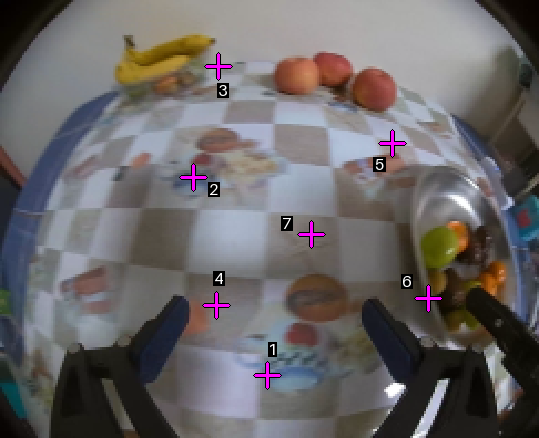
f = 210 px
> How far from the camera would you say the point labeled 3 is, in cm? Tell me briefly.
Estimated at 31.9 cm.
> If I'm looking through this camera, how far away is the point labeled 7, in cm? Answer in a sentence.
I'd estimate 18.2 cm.
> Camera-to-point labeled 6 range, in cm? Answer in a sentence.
The point labeled 6 sits about 12.9 cm away.
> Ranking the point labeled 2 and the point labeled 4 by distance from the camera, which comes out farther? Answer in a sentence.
The point labeled 2 is farther.
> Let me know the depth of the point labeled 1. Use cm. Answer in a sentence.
The point labeled 1 sits about 13.4 cm away.
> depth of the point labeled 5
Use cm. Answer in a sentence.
The depth is 22.6 cm.
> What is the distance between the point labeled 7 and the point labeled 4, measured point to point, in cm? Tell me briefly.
roughly 10.2 cm
